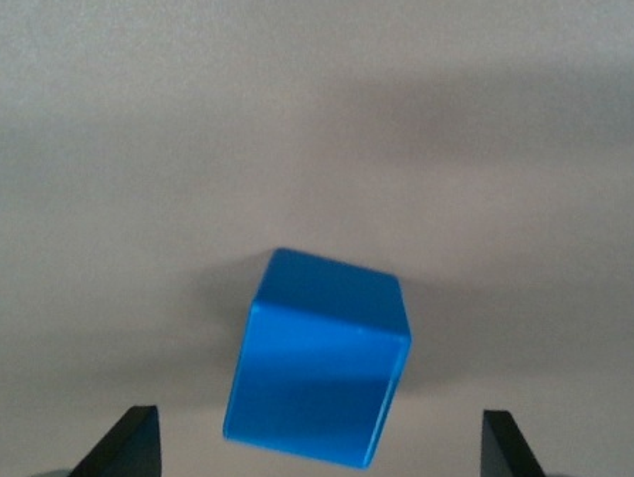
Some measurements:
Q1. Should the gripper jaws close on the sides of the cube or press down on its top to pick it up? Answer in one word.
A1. Sides

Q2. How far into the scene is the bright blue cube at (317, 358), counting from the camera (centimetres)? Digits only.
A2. 16.8

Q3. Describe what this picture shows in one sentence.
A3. A shiny blue cube sits on a plain greyish-beige surface, with the two dark tips of a gripper visible at the bottom edge.

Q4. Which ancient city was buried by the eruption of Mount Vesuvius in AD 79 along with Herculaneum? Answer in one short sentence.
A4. The city was Pompeii.

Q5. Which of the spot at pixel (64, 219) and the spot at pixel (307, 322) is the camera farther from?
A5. spot at pixel (64, 219)

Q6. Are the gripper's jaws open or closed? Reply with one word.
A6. Open

